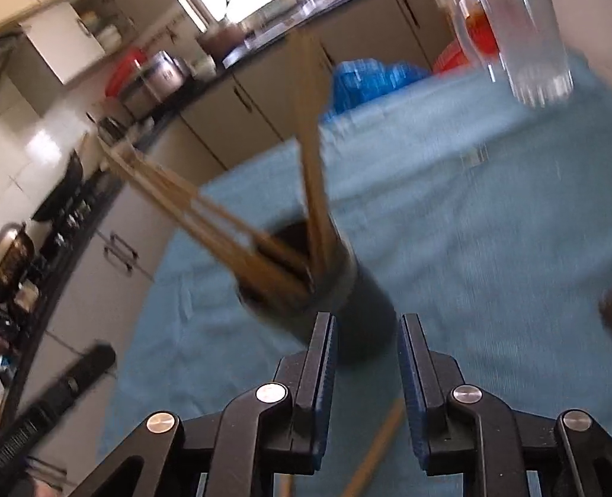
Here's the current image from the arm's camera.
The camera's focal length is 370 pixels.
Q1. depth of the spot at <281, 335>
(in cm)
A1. 34.0 cm

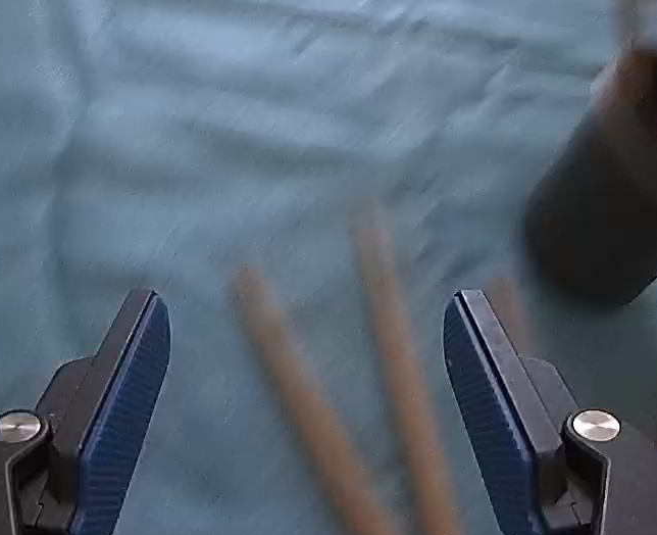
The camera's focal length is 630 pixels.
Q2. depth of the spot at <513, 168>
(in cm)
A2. 31.9 cm

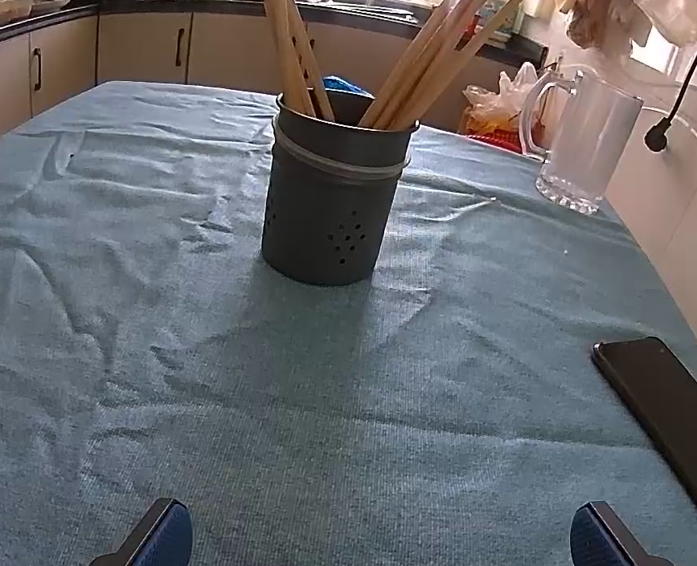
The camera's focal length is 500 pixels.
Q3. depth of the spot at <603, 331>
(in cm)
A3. 32.0 cm

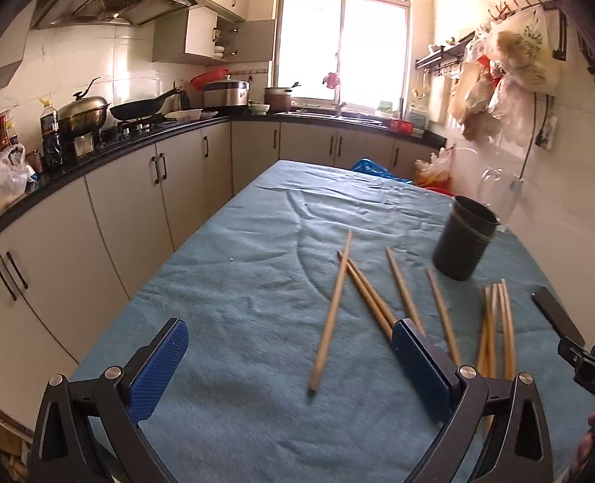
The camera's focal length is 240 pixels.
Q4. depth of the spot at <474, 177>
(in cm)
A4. 89.8 cm

